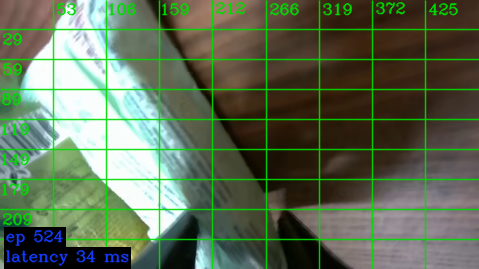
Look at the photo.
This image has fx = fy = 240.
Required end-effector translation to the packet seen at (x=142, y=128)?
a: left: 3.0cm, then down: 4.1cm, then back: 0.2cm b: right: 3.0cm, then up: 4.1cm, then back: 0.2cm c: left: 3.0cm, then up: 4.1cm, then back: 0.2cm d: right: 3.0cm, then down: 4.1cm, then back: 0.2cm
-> c
